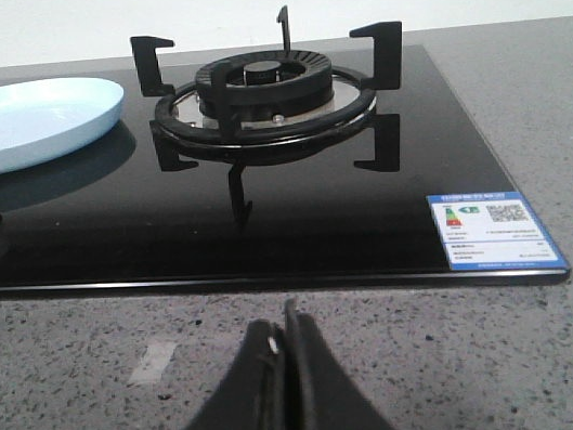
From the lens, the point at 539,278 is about 223 millimeters away.
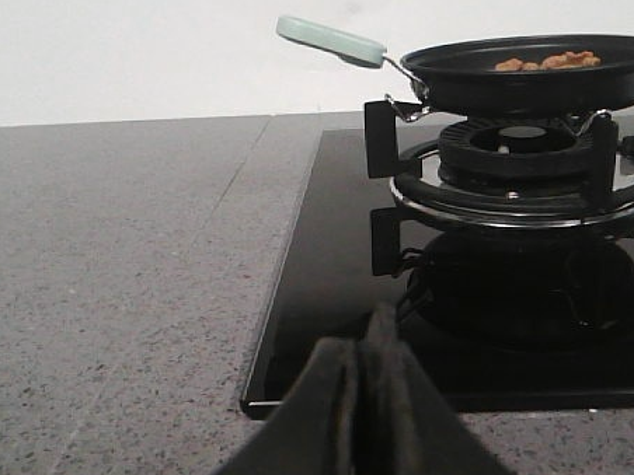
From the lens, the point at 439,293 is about 322 millimeters away.
